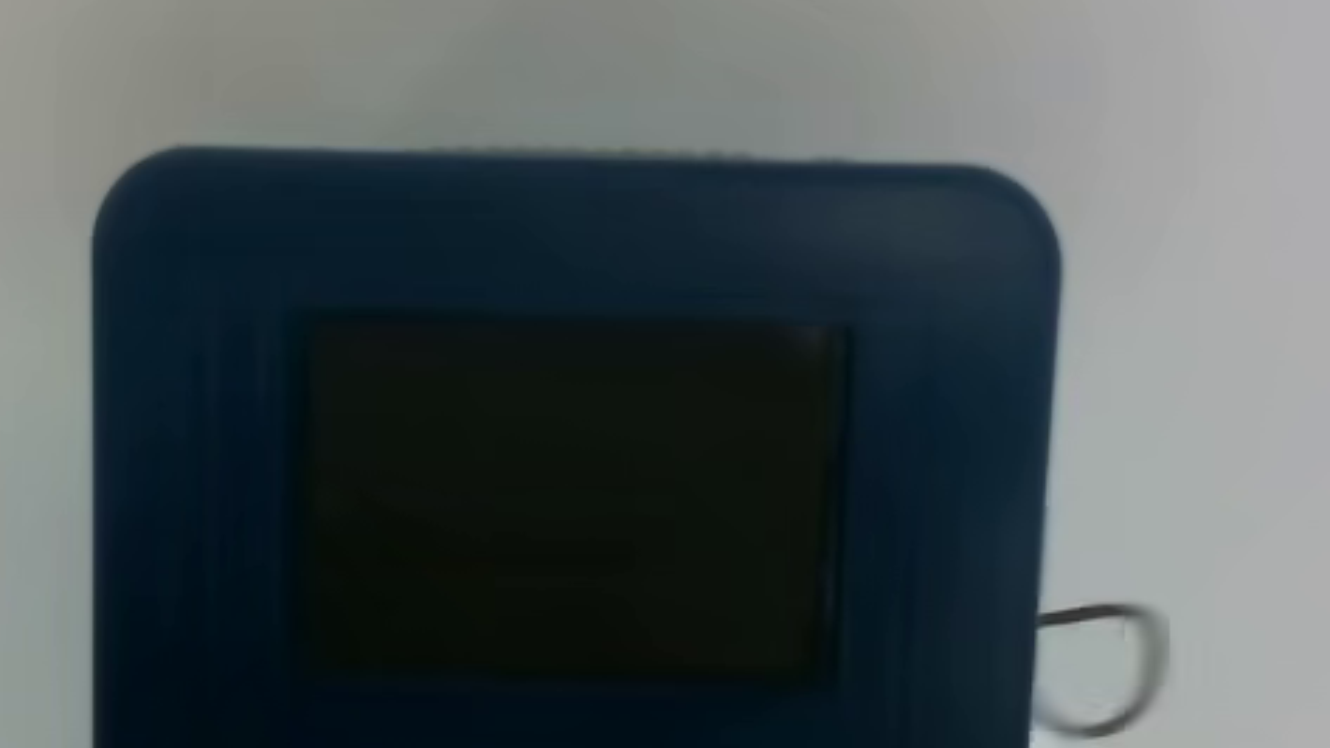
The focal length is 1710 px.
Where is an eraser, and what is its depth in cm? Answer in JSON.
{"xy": [566, 684], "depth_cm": 9.7}
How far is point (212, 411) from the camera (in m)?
0.10
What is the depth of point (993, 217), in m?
0.10
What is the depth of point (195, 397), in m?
0.10
